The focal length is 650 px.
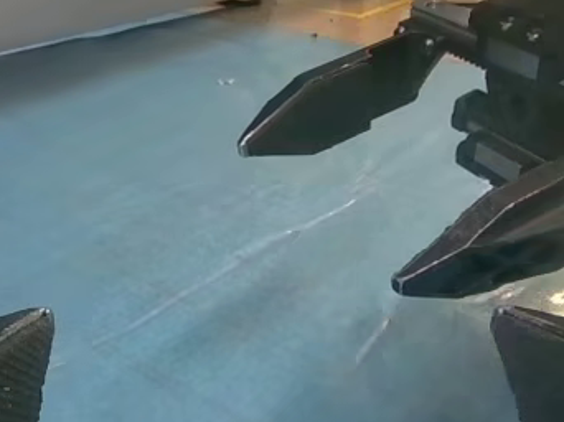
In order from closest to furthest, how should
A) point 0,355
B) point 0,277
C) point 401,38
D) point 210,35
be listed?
1. point 0,355
2. point 401,38
3. point 0,277
4. point 210,35

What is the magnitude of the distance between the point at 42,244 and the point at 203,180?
10.1 cm

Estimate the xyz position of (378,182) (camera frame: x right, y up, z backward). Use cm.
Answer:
(5.1, 1.5, -36.8)

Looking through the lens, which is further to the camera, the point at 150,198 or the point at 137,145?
the point at 137,145

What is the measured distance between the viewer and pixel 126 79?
0.529 metres

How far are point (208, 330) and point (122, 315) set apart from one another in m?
0.034

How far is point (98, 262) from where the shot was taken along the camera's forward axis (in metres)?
0.280

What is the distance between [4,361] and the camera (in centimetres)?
8.0

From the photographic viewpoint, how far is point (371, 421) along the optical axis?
0.673 feet

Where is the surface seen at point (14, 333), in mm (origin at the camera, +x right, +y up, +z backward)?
(-37, -17, -85)

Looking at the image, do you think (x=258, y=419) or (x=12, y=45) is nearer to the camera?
(x=258, y=419)

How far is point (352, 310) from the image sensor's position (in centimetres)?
25.8

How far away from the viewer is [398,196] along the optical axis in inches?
13.84

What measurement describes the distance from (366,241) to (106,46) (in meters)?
0.410

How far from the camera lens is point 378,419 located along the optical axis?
8.12 inches

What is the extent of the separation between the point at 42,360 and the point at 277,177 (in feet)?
0.909

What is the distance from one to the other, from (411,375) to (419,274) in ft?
0.245

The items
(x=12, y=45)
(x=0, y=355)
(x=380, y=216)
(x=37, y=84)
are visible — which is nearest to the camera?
(x=0, y=355)

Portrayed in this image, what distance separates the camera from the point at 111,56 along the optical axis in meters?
0.591

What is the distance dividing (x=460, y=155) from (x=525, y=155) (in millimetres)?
29

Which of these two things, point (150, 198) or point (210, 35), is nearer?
point (150, 198)

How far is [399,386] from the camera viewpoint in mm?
221

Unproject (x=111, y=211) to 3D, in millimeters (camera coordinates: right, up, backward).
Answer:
(-85, 0, -322)
